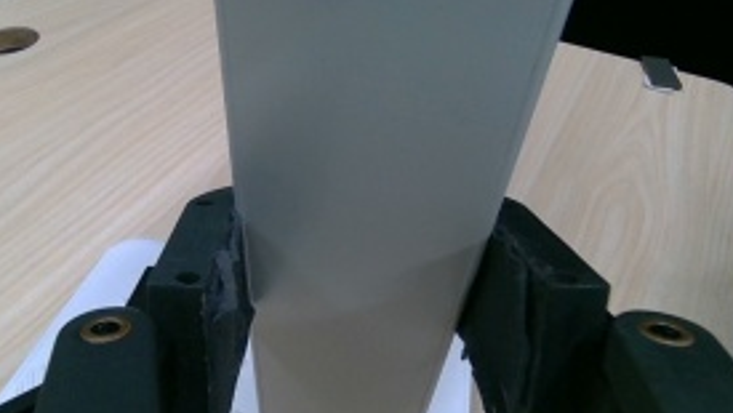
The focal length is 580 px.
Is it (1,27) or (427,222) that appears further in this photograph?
(1,27)

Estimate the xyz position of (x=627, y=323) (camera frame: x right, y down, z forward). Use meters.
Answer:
(0.032, 0.014, 0.075)

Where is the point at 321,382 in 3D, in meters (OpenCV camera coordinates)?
(-0.010, 0.040, 0.130)

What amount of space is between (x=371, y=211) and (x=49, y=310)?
222 millimetres

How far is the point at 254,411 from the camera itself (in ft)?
0.71

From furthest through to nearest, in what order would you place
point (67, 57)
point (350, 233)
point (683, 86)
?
1. point (683, 86)
2. point (67, 57)
3. point (350, 233)

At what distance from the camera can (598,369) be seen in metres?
0.08

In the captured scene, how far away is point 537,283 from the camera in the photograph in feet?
0.26

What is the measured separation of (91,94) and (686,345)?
1.304 feet

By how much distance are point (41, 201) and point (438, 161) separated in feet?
0.95

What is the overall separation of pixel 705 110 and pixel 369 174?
1.403 ft

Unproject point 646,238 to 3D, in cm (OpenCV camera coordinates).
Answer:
(14.8, 1.7, 32.5)

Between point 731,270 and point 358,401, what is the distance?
10.07 inches

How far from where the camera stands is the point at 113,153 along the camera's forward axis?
1.106 feet

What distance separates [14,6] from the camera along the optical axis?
480 millimetres

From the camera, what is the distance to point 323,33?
68 mm

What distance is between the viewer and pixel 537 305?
0.08 meters

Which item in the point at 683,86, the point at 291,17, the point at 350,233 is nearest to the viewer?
the point at 291,17

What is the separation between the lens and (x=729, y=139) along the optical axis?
16.00 inches

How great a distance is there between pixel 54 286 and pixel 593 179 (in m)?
0.30

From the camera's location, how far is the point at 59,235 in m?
0.28

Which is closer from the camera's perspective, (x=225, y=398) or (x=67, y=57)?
(x=225, y=398)

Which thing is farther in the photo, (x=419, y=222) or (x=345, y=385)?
(x=345, y=385)
